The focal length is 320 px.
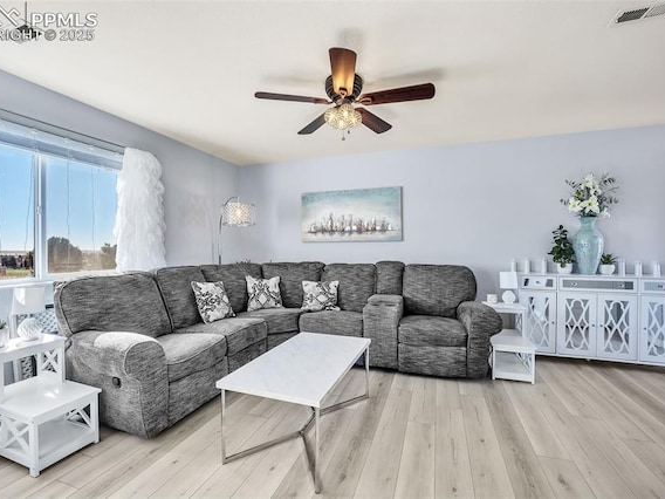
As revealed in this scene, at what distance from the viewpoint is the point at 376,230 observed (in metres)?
4.16

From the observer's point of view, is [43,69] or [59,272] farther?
[59,272]

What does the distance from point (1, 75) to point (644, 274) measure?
5769mm

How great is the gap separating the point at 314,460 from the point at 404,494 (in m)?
0.51

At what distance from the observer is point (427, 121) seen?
310 centimetres

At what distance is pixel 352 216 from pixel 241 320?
2.03 metres

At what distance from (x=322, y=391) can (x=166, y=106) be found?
2.61 metres

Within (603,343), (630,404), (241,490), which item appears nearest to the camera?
(241,490)

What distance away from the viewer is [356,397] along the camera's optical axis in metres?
2.49

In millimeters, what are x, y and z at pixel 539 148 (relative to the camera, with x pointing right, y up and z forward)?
(2317, 1139, 3601)

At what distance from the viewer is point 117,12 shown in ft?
5.22

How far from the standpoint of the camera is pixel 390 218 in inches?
161

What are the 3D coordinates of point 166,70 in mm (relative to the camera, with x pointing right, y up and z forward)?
(-1135, 1220, 2128)

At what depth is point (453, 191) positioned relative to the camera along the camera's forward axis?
388cm

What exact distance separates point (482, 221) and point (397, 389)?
2.24 metres

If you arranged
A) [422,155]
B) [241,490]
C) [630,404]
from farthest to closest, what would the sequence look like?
[422,155], [630,404], [241,490]

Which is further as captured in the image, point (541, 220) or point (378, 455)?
point (541, 220)

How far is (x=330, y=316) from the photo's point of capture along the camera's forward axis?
3.31 metres

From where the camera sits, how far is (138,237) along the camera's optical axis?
2976 millimetres

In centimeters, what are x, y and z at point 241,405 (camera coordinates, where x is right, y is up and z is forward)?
(-70, -120, 240)

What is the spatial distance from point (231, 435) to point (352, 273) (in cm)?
220

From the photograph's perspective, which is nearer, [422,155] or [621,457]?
[621,457]

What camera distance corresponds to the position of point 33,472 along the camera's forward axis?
5.23ft
